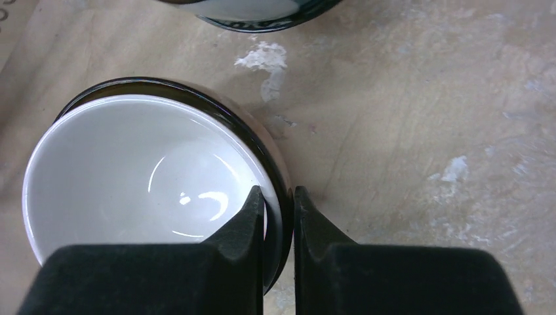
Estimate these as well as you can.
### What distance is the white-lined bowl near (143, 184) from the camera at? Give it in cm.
approximately 16.1 cm

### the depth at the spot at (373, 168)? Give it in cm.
approximately 16.7 cm

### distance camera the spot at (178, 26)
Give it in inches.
approximately 7.4 in

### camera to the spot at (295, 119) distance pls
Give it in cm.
approximately 17.6 cm

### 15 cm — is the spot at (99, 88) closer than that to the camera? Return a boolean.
true

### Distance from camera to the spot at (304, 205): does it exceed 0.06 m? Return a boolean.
true

